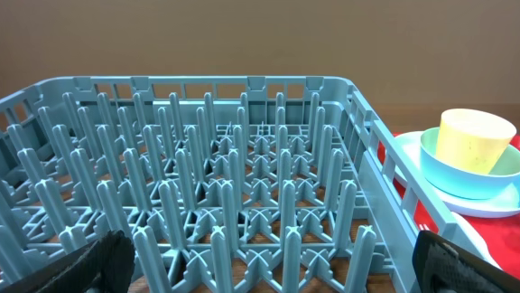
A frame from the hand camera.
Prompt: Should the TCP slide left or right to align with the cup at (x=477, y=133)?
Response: Right

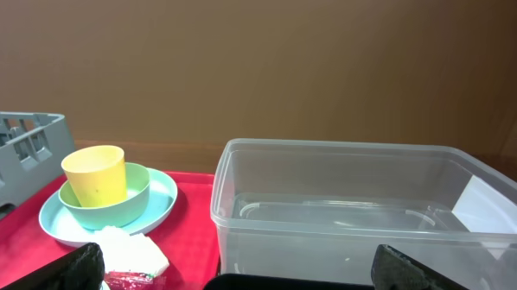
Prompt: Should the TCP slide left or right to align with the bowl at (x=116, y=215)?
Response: Left

